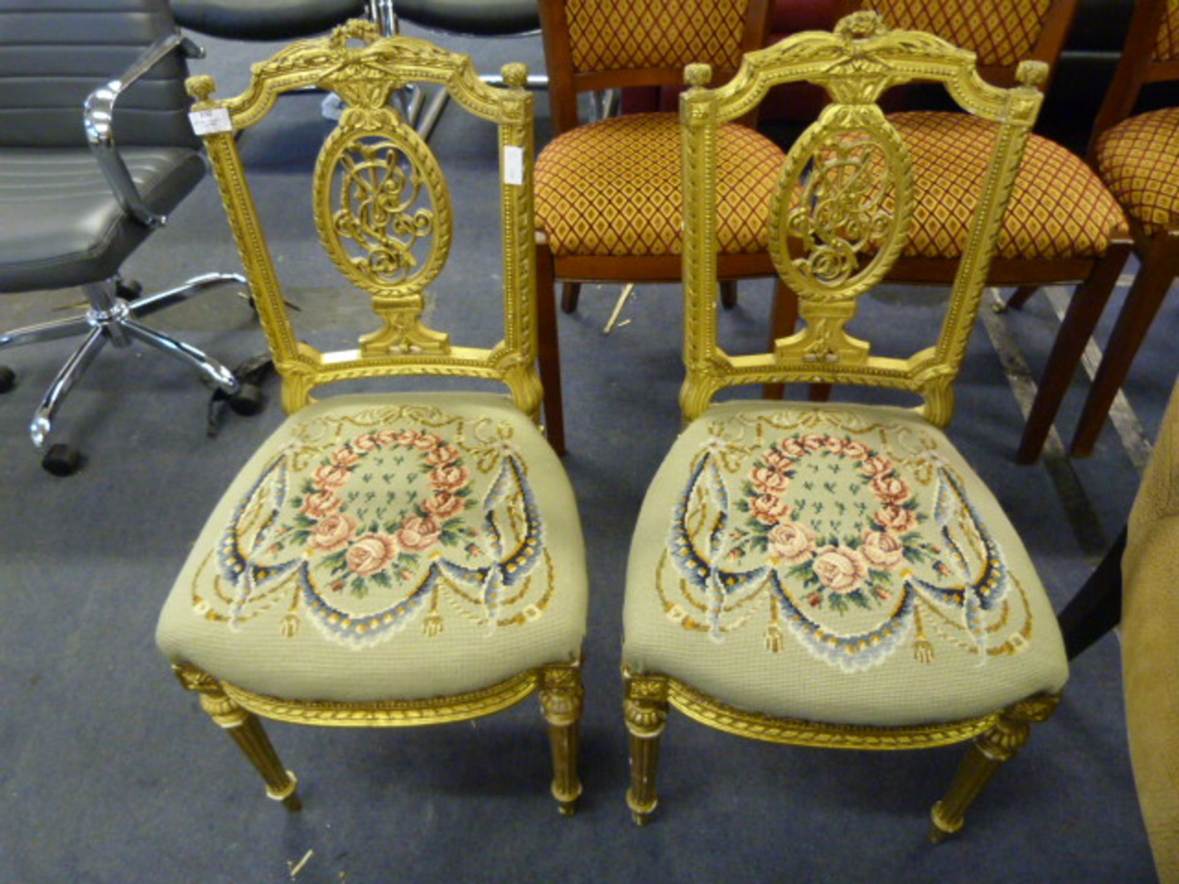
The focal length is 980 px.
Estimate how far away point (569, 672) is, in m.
1.042
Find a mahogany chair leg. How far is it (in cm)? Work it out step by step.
Location: (1070, 349)
Edge pixels: (1020, 462), (1119, 240)
Span in pixels = sqrt((1119 - 1020)^2 + (462 - 240)^2) = 243 px
Actual span: about 37.4 cm
Depth = focal length * actual span / span in pixels = 980 * 37.4 / 243 = 150.8 cm
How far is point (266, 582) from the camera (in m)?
1.030
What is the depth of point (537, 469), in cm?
115.5
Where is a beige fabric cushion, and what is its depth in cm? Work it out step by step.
Location: (836, 572)
Edge pixels: (642, 519), (1059, 635)
Span in pixels = sqrt((1059 - 642)^2 + (635 - 519)^2) = 433 px
Actual span: about 45.2 cm
Depth = focal length * actual span / span in pixels = 980 * 45.2 / 433 = 102.3 cm
